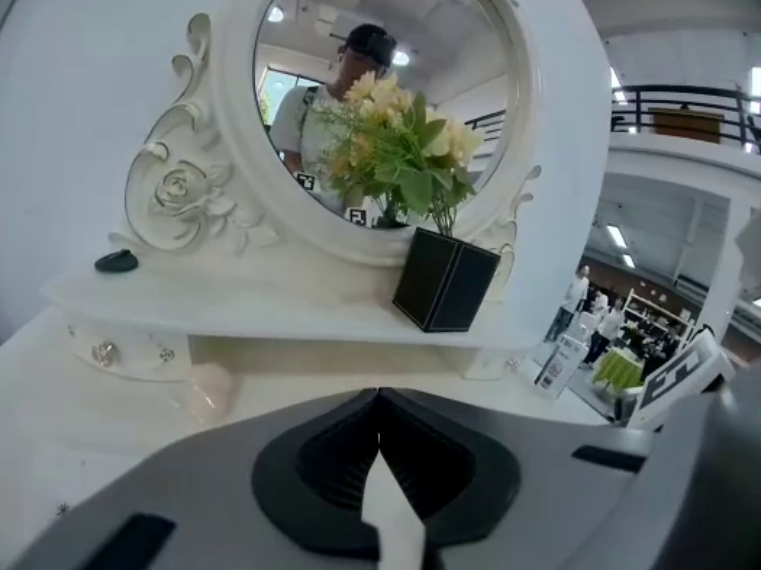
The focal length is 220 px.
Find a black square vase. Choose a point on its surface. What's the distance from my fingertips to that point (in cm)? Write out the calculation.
Where the fingertips would meet: pixel (385, 385), depth ≈ 11.0 cm
Black square vase: pixel (447, 274), depth ≈ 24.1 cm
Forward = object depth - fingertip depth = 24.1 - 11.0 = 13.1 cm
Right of the fingertips ≈ 7.9 cm
Down from the fingertips ≈ -6.5 cm
Distance = √(forward² + right² + down²) = √(13.1² + 7.9² + (-6.5)²) = 16.6 cm
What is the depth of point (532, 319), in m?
0.615
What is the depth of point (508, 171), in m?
0.338
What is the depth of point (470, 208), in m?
0.347
